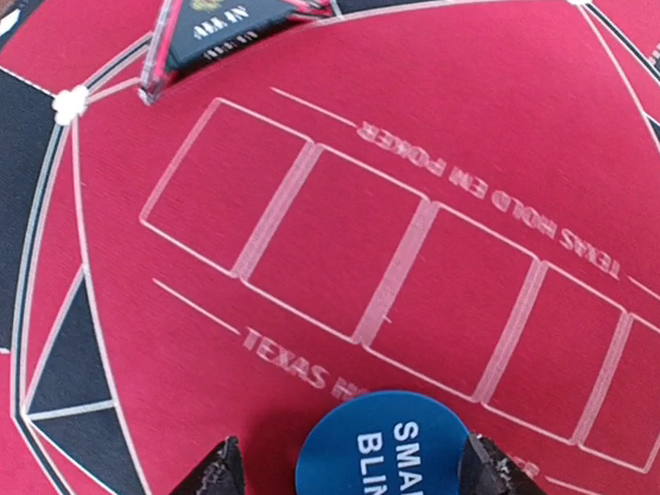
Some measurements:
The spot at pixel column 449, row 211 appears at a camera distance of 11.0 cm.
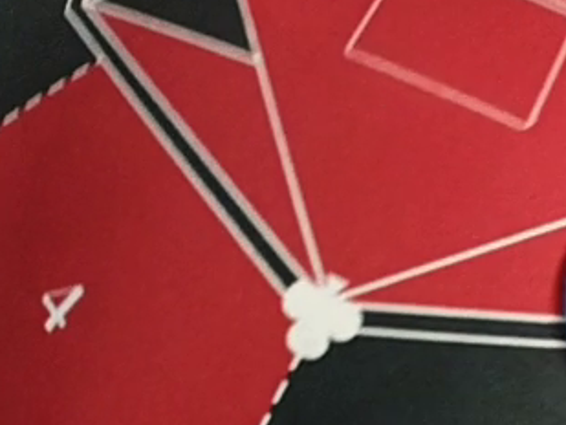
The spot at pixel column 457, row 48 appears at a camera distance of 13.5 cm.
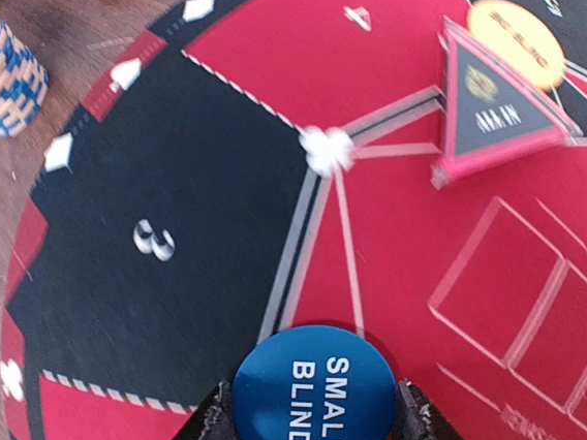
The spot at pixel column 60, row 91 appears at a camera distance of 12.8 cm.
